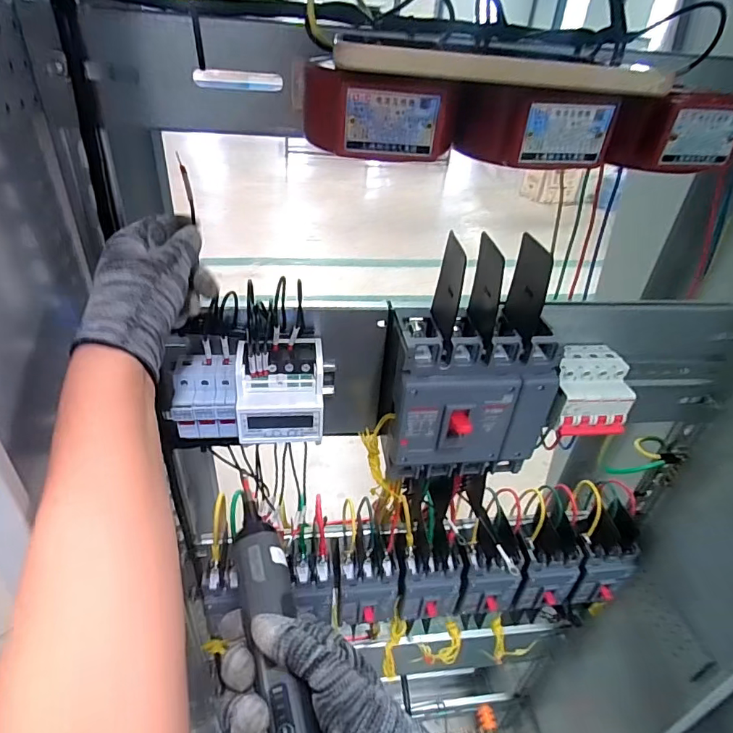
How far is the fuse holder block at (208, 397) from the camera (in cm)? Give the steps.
Endpoints: (202, 355), (202, 439)
Actual size ~ 7.6 cm
Apparent size = 439 - 355 = 84 px
Focal length ~ 470 px
Distance from the camera = focal length * actual size / apparent size = 470 * 7.6 / 84 = 42.5 cm
